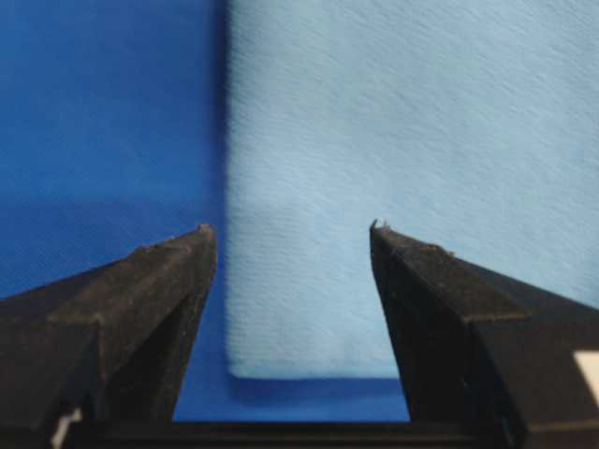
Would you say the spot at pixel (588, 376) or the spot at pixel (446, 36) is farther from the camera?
The spot at pixel (446, 36).

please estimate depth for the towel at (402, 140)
Approximately 20.2 cm.

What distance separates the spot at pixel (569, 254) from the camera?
Approximately 19.9 cm.

